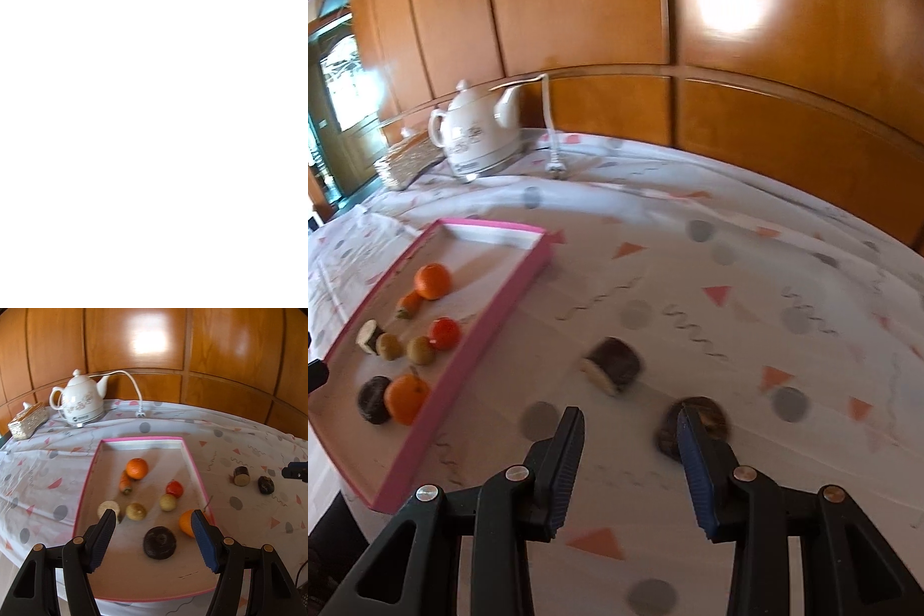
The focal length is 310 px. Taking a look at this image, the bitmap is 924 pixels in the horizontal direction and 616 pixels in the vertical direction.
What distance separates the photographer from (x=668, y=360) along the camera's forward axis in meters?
0.24

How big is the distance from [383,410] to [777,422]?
321 mm

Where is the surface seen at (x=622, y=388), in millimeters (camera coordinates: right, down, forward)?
(4, 55, 205)

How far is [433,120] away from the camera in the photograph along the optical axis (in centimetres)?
46.2

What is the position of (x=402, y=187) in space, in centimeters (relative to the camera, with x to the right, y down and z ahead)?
(-52.7, -31.0, 58.4)

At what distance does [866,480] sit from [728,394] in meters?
0.14

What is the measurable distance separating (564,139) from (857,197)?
47.8 cm

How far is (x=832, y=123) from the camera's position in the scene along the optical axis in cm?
25.3

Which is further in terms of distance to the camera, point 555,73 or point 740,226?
point 555,73

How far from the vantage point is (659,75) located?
349 millimetres

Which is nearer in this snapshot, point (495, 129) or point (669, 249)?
point (669, 249)

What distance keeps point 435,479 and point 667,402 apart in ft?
0.62

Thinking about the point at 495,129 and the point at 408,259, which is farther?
the point at 495,129

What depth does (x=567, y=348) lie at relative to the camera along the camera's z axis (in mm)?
249

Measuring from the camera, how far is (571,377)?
0.759ft

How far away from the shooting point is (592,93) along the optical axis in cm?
42.5

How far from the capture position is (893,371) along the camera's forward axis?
18.6cm

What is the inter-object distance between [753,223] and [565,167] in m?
0.29

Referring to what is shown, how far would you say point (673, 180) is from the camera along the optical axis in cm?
39.0

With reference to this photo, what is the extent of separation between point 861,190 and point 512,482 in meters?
0.45

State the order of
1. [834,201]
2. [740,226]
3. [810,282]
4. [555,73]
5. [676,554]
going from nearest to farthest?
1. [676,554]
2. [810,282]
3. [740,226]
4. [834,201]
5. [555,73]

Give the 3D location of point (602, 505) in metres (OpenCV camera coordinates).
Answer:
(-0.010, 0.126, 0.168)

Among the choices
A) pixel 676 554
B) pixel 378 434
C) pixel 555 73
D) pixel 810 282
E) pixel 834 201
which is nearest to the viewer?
pixel 676 554
